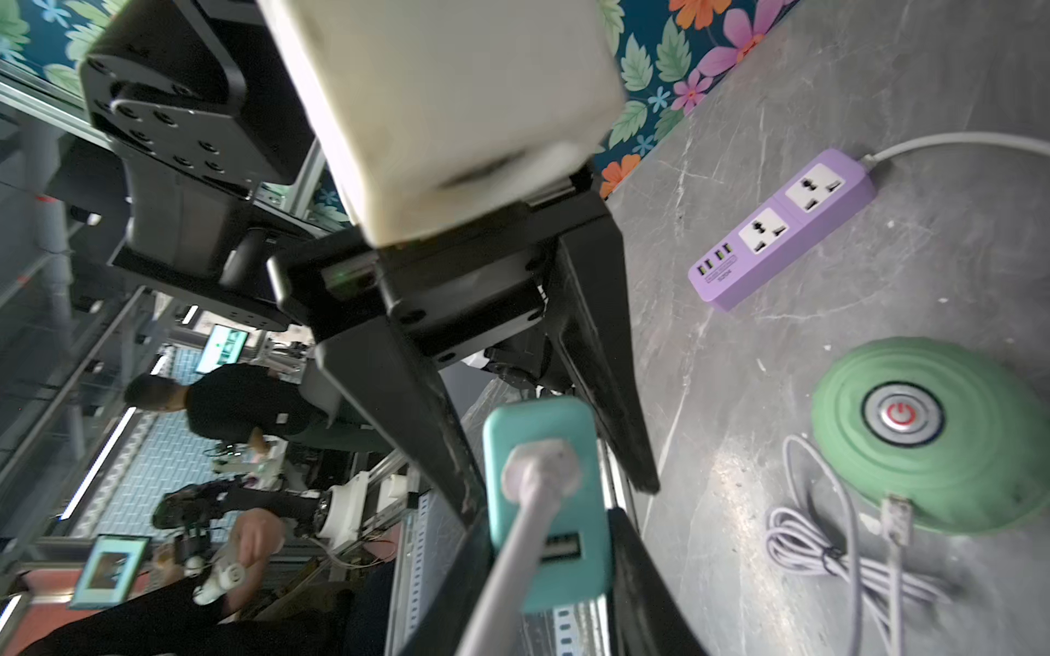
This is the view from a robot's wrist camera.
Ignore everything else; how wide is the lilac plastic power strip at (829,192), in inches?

2.2 in

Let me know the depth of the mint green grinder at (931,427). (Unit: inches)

6.5 in

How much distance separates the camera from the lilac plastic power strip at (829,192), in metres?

0.314 m

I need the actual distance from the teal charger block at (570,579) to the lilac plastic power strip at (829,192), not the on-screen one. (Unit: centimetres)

37.2 cm

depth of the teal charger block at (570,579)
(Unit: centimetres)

7.0 cm

